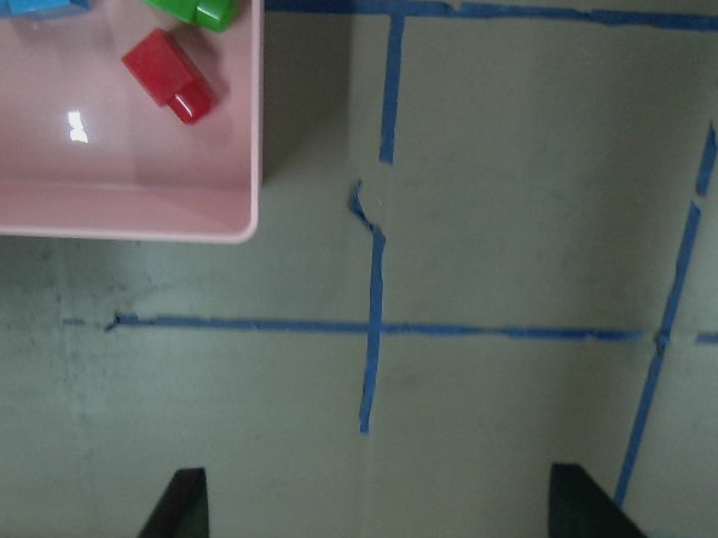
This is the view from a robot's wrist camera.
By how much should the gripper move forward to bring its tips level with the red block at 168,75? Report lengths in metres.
0.217m forward.
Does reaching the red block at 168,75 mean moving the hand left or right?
Hmm, left.
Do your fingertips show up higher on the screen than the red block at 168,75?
No.
